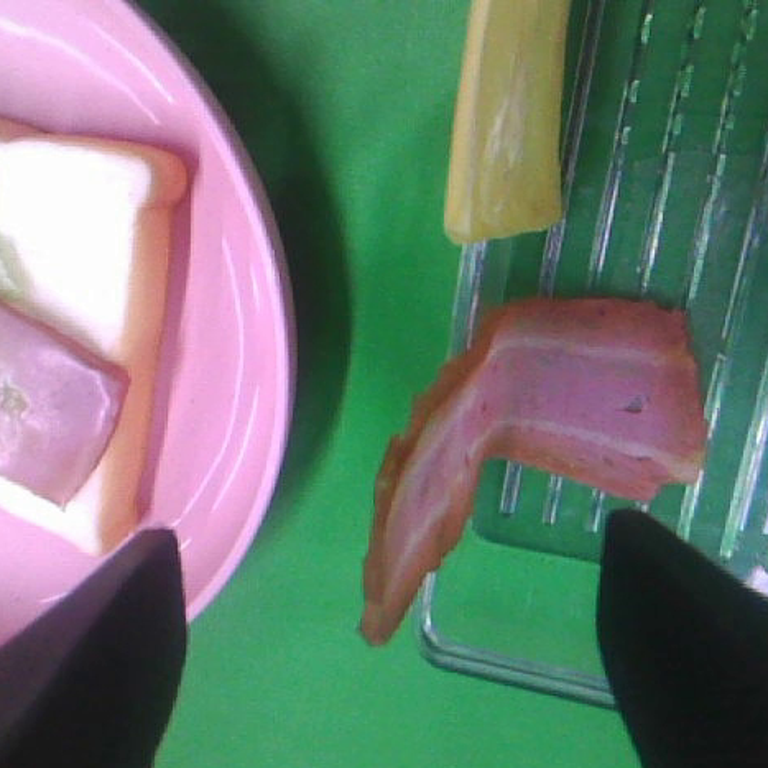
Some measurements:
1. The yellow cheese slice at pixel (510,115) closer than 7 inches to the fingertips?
yes
